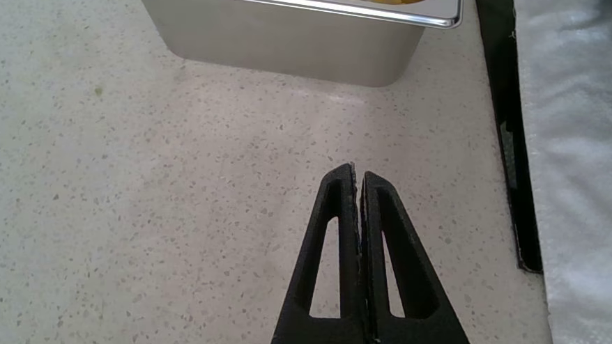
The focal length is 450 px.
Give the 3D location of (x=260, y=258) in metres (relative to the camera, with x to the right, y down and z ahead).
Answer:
(-0.027, 0.053, 0.272)

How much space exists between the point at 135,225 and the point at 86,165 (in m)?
0.058

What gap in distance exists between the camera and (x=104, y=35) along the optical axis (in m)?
0.366

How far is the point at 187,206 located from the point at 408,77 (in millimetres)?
183

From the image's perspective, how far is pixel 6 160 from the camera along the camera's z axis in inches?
12.04

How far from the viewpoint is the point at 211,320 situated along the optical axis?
0.831 ft

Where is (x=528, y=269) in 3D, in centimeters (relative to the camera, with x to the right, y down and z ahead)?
(13.2, 5.8, 26.4)

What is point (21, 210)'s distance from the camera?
0.289m

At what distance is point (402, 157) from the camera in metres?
0.301

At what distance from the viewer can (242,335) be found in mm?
249

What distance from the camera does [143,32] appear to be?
1.205 feet

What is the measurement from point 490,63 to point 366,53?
0.347 feet

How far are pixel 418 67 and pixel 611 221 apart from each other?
0.536 ft

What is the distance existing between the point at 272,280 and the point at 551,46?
265mm

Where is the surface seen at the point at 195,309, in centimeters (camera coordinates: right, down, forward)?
(-6.4, 7.9, 25.7)

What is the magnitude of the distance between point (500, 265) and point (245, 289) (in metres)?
0.152

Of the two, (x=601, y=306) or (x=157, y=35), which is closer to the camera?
(x=601, y=306)

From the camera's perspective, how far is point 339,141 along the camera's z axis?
30.7cm

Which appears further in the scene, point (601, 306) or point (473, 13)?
point (473, 13)

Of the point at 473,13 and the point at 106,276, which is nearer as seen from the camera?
the point at 106,276

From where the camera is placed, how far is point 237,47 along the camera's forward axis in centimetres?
31.8
